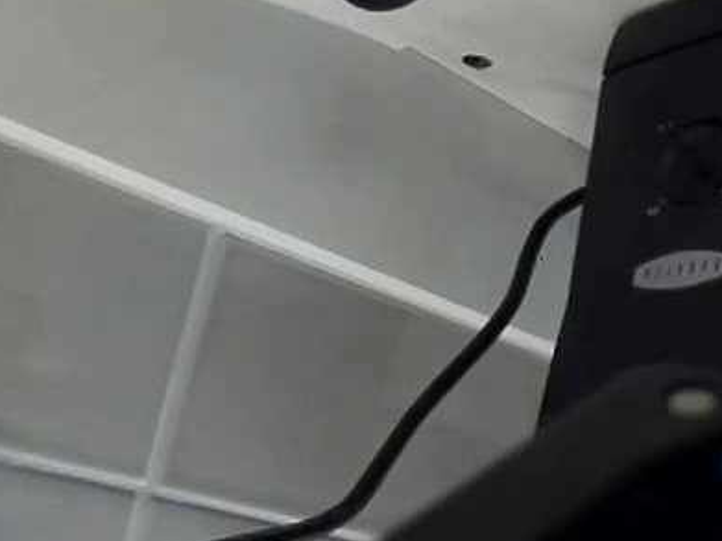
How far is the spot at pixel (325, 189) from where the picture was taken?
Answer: Looks like 55.7 cm.
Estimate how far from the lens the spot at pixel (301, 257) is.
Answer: The spot at pixel (301, 257) sits about 55.8 cm away.
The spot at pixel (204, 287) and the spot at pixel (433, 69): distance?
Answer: The distance is about 14.3 cm.
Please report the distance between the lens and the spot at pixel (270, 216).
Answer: The depth is 54.0 cm.
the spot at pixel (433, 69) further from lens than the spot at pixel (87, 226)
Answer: Yes
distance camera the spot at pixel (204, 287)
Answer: Looks like 53.0 cm.
